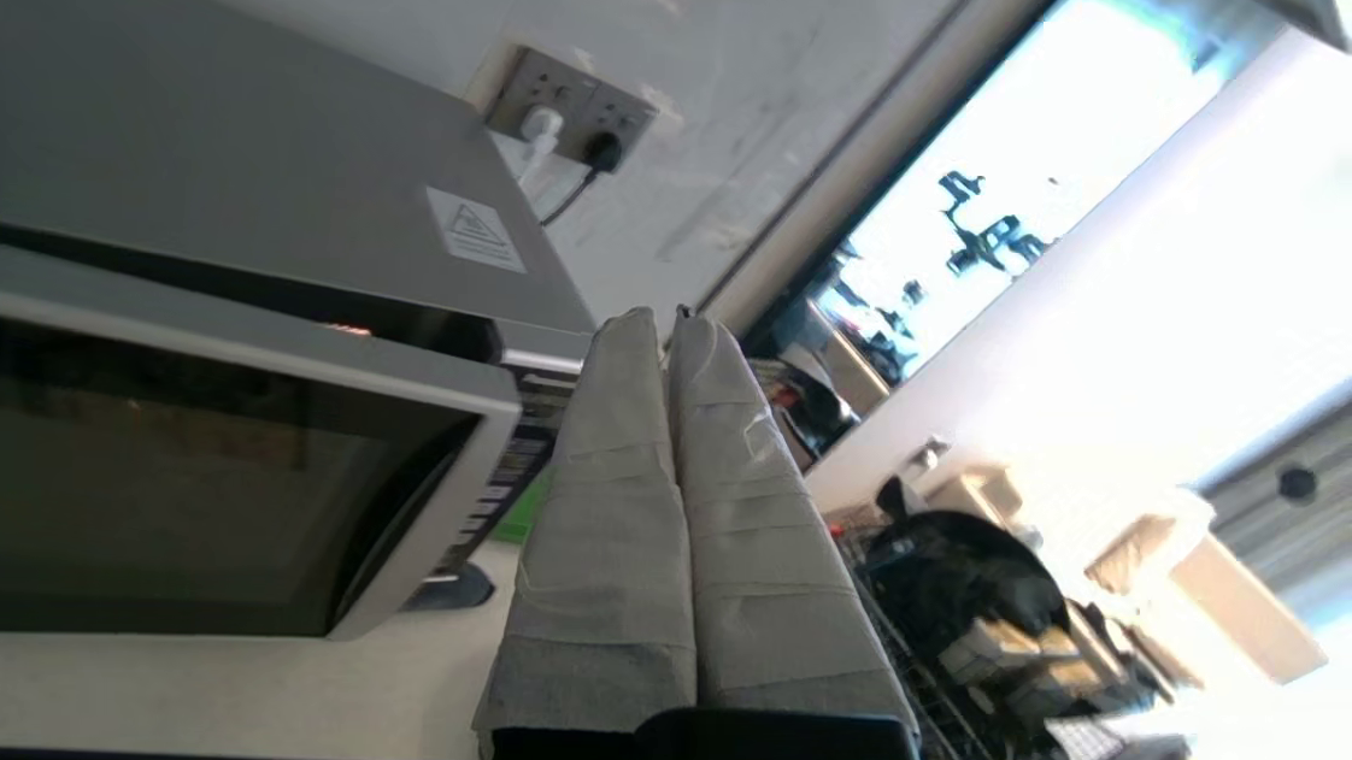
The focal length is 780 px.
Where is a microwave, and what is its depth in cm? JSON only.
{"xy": [203, 319], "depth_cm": 35.2}
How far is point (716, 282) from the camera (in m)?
1.00
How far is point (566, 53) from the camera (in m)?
0.70
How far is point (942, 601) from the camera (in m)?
1.20
